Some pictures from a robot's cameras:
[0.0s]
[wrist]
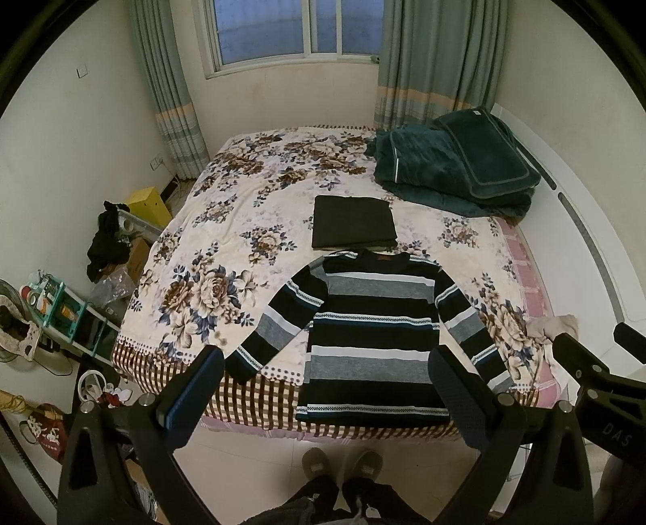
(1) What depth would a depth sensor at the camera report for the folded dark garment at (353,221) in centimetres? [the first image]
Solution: 91.2 cm
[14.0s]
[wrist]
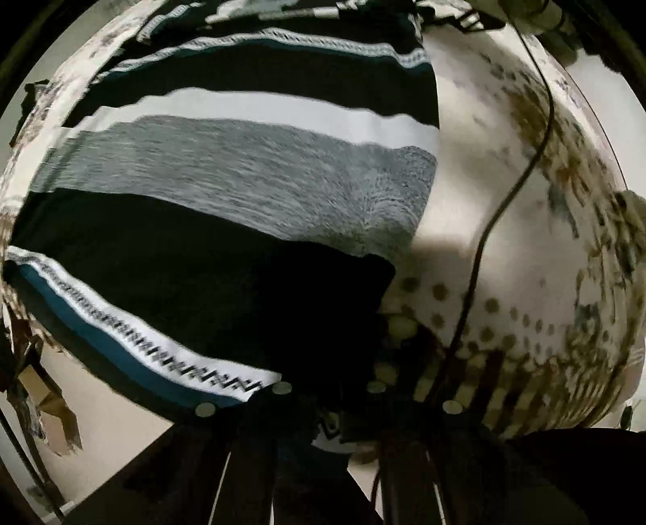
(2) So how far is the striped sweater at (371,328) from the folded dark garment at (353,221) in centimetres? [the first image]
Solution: 40.5 cm
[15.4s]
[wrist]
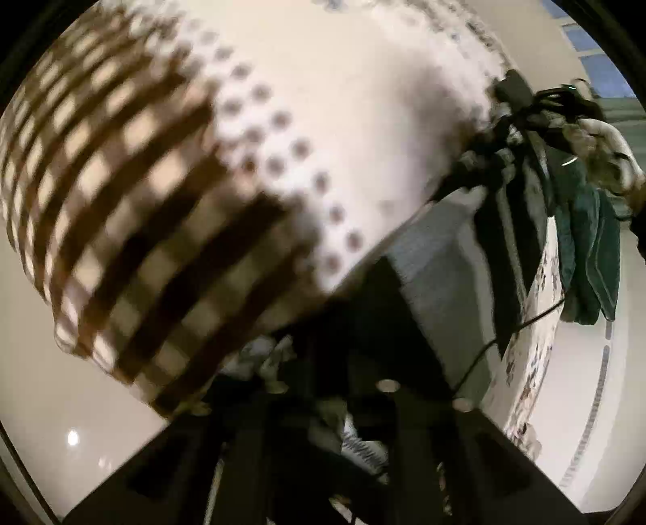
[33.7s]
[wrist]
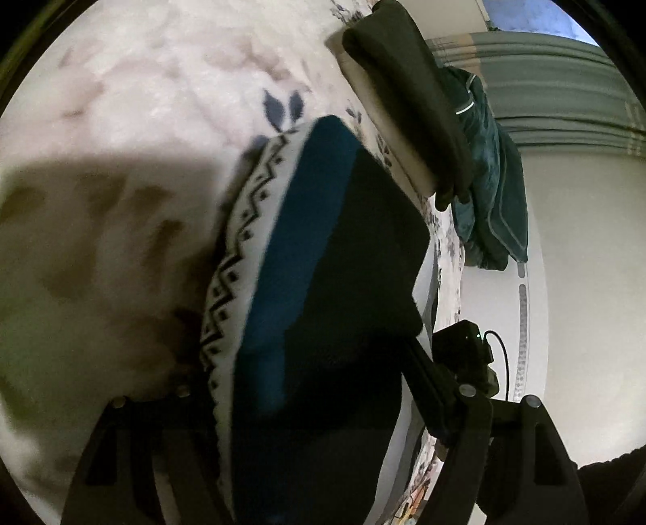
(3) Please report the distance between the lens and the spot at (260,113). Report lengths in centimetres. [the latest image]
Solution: 10.0 cm
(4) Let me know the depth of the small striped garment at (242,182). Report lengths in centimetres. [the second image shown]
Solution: 12.5 cm
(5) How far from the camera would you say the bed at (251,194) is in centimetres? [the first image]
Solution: 109.9 cm
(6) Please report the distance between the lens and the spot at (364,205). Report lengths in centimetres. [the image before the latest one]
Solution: 13.1 cm
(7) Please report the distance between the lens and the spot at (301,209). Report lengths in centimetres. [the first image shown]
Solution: 103.1 cm
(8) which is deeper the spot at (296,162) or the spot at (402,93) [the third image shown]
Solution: the spot at (402,93)
